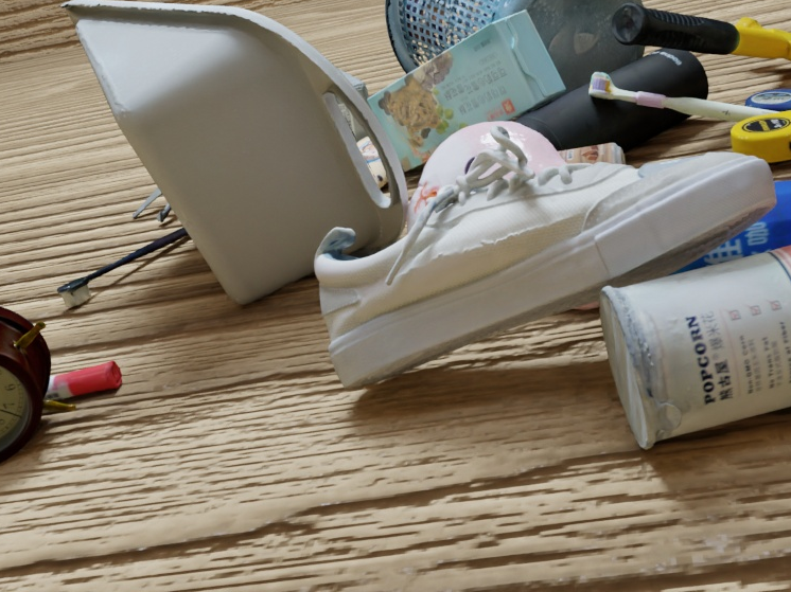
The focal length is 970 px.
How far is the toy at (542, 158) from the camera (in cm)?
59.6
